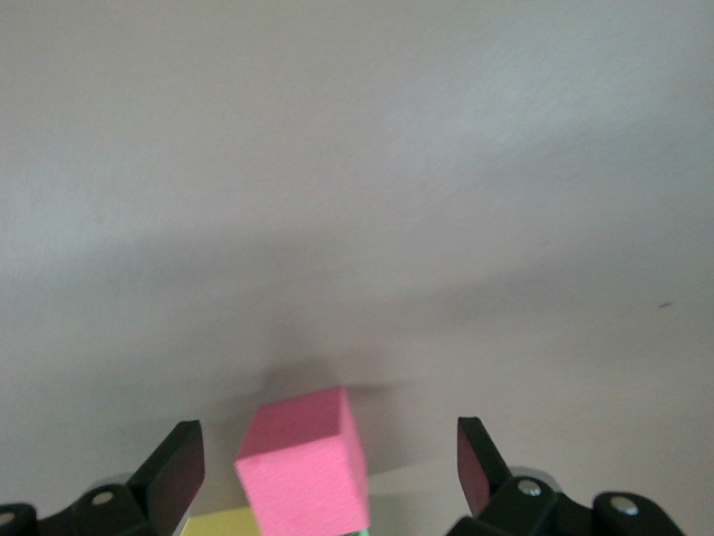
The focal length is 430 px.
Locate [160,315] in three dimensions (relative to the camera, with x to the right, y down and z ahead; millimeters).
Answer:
(-125, 29, 270)

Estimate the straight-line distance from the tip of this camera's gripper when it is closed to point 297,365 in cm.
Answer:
11.8

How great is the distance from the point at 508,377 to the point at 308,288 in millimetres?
145

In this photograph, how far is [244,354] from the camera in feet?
0.904

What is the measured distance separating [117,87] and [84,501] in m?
0.226

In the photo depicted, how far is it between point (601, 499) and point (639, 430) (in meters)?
0.249

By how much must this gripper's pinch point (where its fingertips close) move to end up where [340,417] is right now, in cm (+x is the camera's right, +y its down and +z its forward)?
(0.0, 2.4, 8.3)

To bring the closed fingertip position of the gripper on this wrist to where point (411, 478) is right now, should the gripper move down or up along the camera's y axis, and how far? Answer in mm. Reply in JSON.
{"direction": "down", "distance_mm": 85}

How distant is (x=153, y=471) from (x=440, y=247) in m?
0.198

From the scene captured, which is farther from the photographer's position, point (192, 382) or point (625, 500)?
point (192, 382)

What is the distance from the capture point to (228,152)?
0.253m

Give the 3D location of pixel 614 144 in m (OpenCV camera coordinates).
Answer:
(0.155, -0.076, 0.261)

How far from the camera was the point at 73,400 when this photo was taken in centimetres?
27.8

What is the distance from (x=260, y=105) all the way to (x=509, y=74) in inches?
5.77

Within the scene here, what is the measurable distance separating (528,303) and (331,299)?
0.414ft

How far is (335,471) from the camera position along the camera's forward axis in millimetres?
223

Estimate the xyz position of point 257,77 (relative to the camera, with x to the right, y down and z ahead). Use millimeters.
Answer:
(-59, -110, 246)

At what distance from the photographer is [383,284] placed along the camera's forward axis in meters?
0.271

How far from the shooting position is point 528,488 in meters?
0.103

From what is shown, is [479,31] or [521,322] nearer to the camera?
[479,31]

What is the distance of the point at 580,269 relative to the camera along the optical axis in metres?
0.275

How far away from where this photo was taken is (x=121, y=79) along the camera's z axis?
24.4 cm

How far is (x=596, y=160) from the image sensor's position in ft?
0.861

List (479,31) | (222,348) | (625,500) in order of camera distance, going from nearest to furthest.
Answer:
(625,500)
(479,31)
(222,348)

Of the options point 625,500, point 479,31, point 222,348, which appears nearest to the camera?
point 625,500

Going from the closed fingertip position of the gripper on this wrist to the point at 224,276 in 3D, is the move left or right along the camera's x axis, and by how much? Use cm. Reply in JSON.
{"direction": "left", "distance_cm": 7.2}

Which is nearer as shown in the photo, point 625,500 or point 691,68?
point 625,500
